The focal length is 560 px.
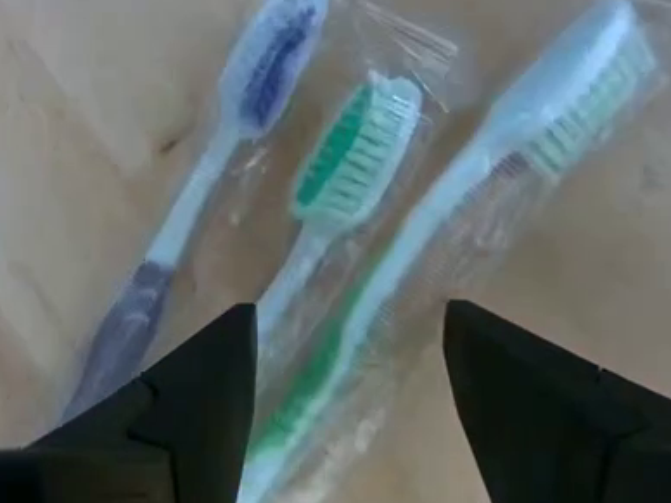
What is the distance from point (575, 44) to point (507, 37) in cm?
1.2

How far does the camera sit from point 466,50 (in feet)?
0.36

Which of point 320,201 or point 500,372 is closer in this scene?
point 500,372

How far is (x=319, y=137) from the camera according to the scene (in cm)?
11.4

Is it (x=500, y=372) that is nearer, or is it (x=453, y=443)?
(x=500, y=372)

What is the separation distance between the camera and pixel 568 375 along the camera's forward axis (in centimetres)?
7.5

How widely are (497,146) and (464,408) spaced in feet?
0.15

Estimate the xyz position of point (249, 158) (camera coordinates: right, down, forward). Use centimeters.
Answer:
(-1.8, -1.9, 11.6)

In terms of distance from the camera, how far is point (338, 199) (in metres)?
0.11

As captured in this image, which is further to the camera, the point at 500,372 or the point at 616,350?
the point at 616,350

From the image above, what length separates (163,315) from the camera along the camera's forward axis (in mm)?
124

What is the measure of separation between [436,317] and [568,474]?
0.05 metres

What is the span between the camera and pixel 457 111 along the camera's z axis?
4.34 inches

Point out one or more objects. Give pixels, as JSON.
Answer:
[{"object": "clear plastic-wrapped toothbrushes", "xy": [391, 270]}]

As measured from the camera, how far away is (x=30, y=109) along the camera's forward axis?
122 mm

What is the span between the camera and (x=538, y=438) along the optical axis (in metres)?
0.07

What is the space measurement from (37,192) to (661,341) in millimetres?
135

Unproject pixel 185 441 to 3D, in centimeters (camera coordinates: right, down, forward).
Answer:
(-1.7, 2.1, 6.4)
